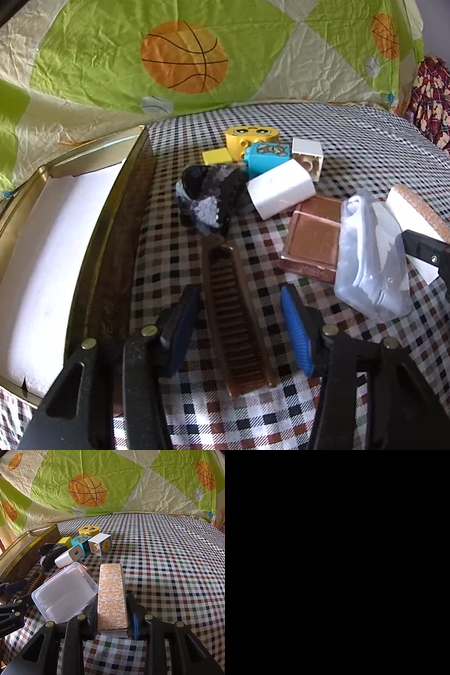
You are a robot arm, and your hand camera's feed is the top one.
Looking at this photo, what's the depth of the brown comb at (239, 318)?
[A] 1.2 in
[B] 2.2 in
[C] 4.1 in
[C] 4.1 in

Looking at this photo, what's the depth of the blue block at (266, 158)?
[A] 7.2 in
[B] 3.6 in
[A] 7.2 in

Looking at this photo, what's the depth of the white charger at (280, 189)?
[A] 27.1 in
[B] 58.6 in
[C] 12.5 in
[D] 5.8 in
[D] 5.8 in

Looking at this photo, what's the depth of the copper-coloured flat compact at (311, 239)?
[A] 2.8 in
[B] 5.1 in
[B] 5.1 in

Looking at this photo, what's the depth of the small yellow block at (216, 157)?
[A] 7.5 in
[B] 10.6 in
[A] 7.5 in

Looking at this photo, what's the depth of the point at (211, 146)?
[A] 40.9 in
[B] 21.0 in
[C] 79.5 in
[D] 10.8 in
[D] 10.8 in

